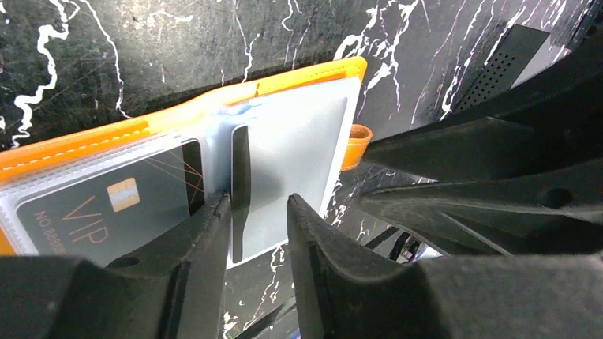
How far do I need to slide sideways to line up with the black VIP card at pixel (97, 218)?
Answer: 2 inches left
